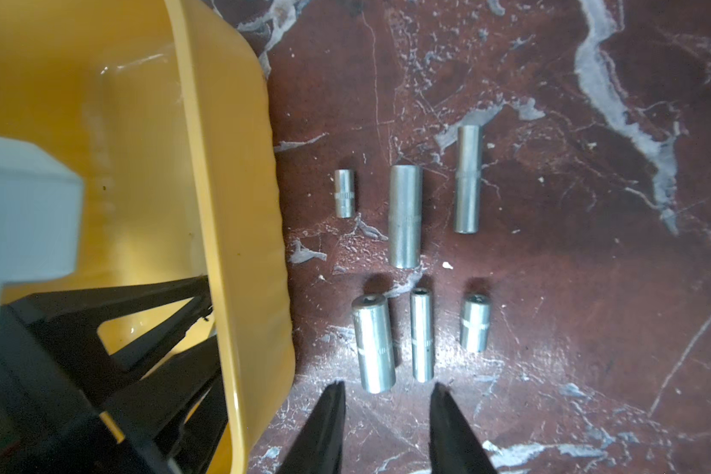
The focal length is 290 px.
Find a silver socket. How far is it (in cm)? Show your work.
Position in the image: (369, 306)
Edge pixels: (357, 345), (392, 341)
Size in pixels = √((392 − 357)² + (345 − 341)²) = 35 px
Real size ≈ 1.9 cm
Distance = focal length × real size ÷ size in pixels = 290 × 1.9 ÷ 35 = 15.7 cm
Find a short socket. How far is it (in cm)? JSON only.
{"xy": [343, 176], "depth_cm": 15.5}
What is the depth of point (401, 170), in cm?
14.0
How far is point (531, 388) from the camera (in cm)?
15.5
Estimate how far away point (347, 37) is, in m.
0.152
